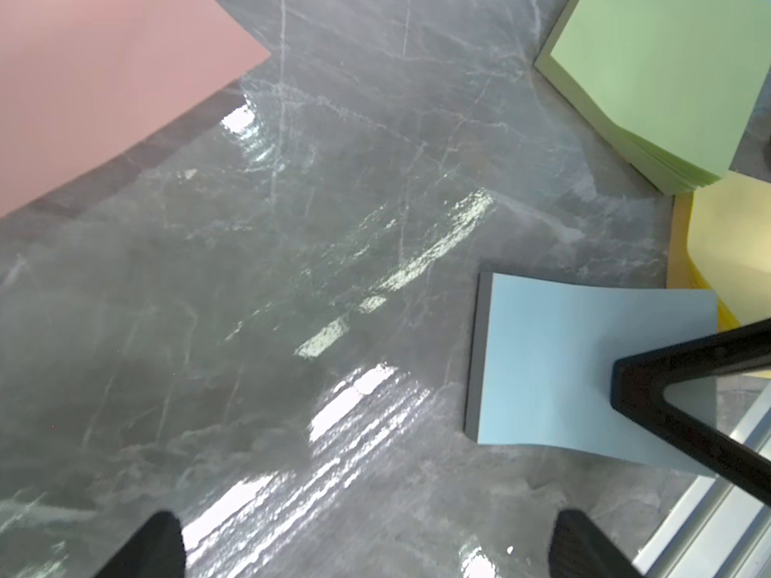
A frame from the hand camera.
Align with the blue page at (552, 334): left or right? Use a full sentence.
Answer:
To line up with the blue page at (552, 334), the gripper must shift right.
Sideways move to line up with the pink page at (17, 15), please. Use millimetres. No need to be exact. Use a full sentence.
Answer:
To be in line with the pink page at (17, 15), the fingertips should slide 88 millimetres to the left.
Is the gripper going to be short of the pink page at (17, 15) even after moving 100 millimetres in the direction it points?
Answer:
No.
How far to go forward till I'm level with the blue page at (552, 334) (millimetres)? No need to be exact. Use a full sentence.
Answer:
The along-axis distance from the fingertips to the blue page at (552, 334) works out to 81 millimetres.
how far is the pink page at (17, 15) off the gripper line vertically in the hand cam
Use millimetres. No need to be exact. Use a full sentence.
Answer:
Viewed through the wrist-mounted camera, the pink page at (17, 15) is displaced vertically from the gripper's boresight by 79 millimetres up.
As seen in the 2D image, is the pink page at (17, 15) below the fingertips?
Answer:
No.
